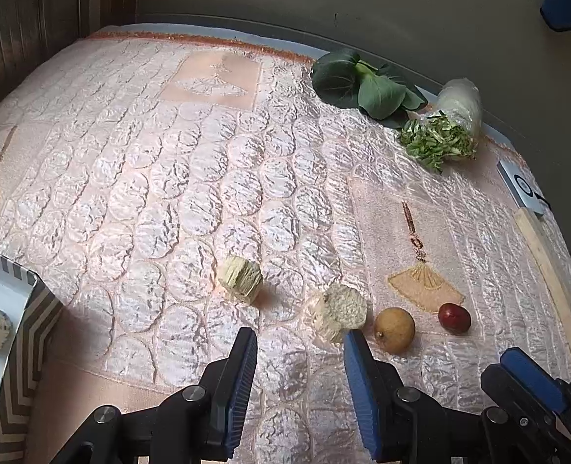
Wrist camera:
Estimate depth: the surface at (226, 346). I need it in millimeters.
152 mm.
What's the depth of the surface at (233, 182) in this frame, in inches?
8.7 in.
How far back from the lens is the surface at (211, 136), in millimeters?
246 mm.
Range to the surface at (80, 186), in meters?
0.186 m.
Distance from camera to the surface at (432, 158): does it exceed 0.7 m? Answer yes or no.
No.
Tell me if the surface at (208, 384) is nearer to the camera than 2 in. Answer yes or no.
No.
